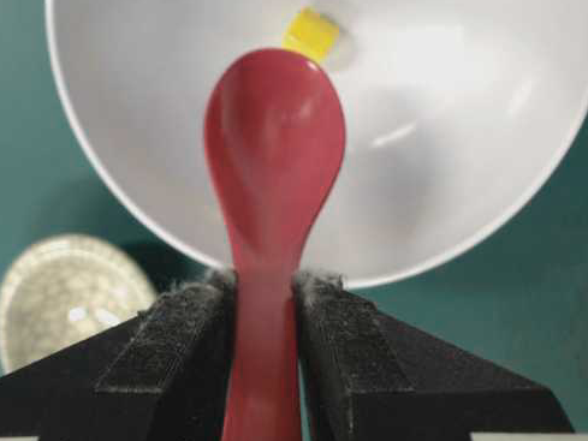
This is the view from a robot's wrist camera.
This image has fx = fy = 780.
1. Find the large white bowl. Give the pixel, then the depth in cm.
(474, 136), 24.3 cm
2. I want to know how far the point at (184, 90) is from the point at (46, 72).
7.1 cm
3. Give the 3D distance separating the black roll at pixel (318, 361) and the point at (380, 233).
Black roll not found
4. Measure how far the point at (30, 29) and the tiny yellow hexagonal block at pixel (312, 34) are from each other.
11.1 cm
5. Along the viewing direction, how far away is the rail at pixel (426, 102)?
Rail not found
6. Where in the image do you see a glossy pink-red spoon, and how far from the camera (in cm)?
(272, 172), 17.3 cm
